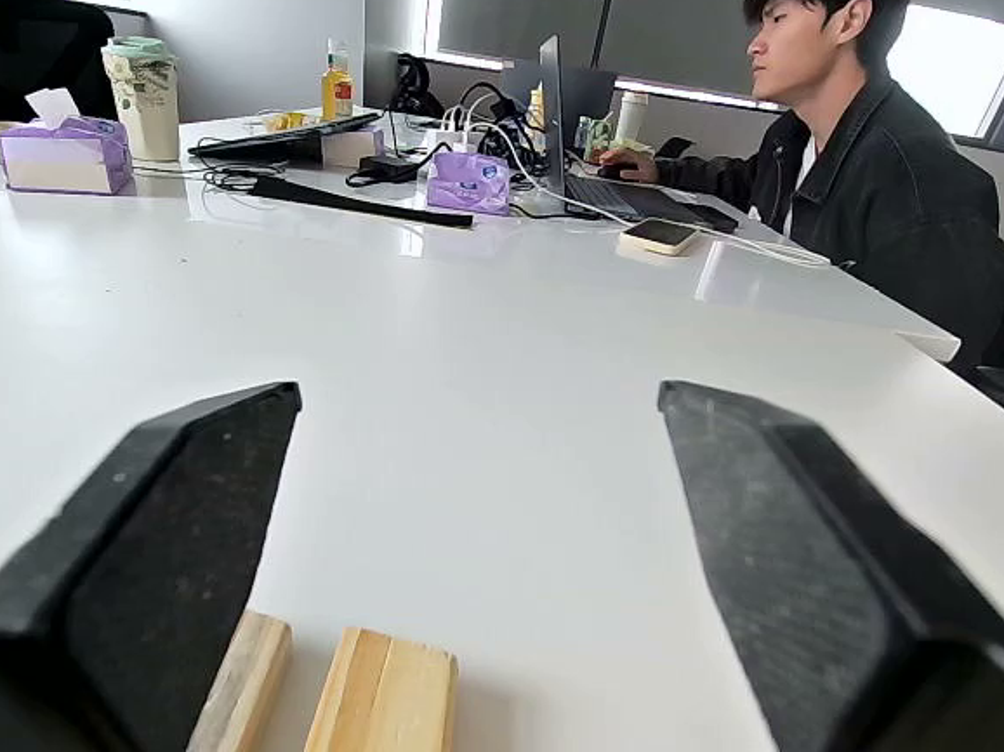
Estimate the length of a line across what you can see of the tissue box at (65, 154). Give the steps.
True size ≈ 7.4 cm
Opposite edges: (65, 118), (65, 191)
Apparent size = 191 − 118 = 73 px
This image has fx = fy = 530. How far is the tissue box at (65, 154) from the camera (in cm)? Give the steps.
Distance = focal length × true size ÷ apparent size = 530 × 7.4 ÷ 73 = 53.7 cm
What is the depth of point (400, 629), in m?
0.179
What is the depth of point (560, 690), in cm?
16.9
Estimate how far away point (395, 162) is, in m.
0.834
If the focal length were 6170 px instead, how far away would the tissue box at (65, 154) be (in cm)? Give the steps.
Distance = focal length × true size ÷ apparent size = 6170 × 7.4 ÷ 73 = 625.5 cm
